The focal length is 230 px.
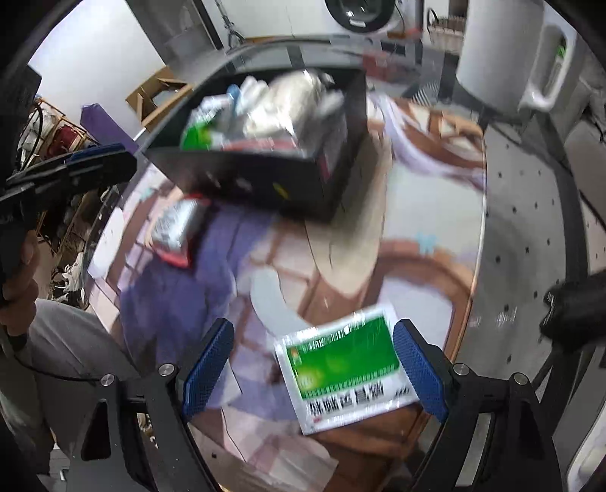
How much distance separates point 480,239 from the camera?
149 mm

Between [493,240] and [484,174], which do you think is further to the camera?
[493,240]

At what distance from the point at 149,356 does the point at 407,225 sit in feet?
0.835

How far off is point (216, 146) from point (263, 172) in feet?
0.199

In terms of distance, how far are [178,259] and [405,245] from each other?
0.184 metres

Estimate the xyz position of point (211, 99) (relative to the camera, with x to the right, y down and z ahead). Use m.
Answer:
(-0.090, -0.142, 0.152)

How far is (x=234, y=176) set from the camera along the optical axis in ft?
0.492

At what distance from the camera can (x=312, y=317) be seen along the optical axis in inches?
6.11

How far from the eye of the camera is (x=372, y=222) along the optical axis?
0.555 feet

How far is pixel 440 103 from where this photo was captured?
73.7 centimetres

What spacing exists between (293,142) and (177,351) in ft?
0.611

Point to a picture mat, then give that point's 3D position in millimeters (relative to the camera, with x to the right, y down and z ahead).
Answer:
[427, 272], at (80, 8, 150)

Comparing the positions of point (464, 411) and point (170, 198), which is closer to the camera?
point (464, 411)

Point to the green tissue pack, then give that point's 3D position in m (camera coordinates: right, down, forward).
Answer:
(341,363), at (0.018, 0.065, 0.139)

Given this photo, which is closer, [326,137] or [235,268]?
[326,137]

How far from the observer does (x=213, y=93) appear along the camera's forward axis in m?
0.188

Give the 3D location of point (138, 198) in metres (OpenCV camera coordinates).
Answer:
(-0.235, -0.085, 0.238)

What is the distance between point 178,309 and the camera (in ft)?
0.575

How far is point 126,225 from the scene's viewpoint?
0.226 metres
